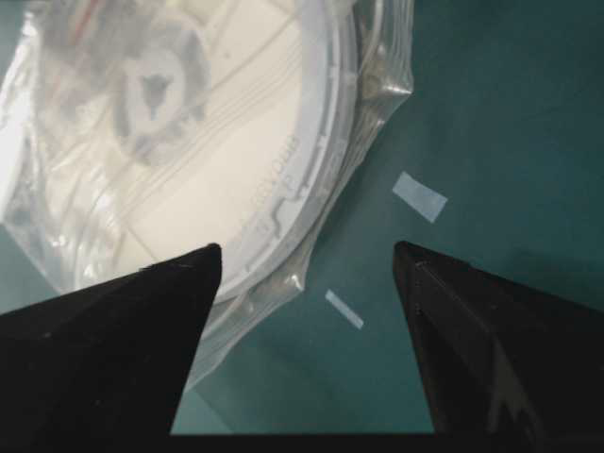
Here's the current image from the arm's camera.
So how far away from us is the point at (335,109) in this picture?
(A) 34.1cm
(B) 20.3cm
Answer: B
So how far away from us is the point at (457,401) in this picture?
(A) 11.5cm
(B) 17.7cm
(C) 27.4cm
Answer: A
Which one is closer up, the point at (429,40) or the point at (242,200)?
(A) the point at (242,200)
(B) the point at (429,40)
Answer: B
